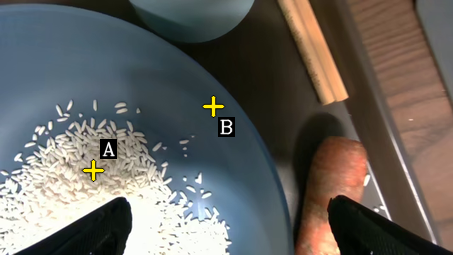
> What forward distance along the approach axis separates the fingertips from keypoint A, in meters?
0.036
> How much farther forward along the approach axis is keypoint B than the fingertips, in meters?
0.021
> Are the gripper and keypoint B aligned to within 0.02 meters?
no
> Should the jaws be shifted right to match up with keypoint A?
no
